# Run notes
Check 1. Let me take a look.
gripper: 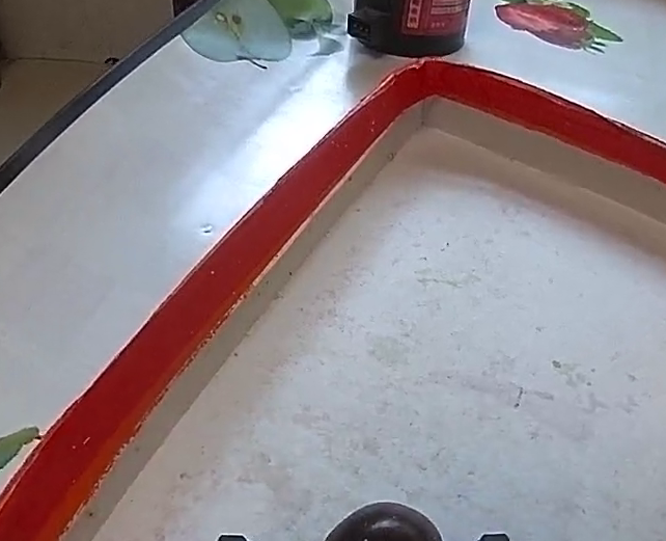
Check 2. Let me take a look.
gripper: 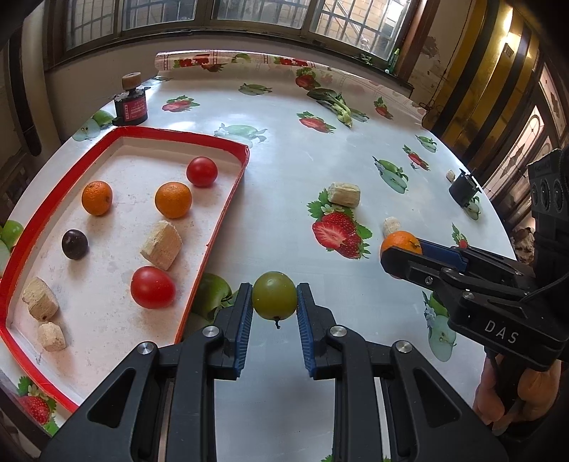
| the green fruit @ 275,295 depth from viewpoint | 11.0 cm |
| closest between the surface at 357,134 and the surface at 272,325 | the surface at 272,325 |
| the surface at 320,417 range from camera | 11.9 cm |
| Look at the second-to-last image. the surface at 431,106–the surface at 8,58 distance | 207.8 cm |
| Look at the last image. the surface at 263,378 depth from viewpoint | 13.3 cm |
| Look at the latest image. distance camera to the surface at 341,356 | 6.9 cm |
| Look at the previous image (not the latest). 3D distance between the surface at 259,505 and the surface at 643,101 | 26.7 cm |
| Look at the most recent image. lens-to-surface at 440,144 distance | 50.7 cm |
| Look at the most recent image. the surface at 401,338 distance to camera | 16.7 cm |
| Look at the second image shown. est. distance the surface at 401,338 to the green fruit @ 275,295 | 15.3 cm |
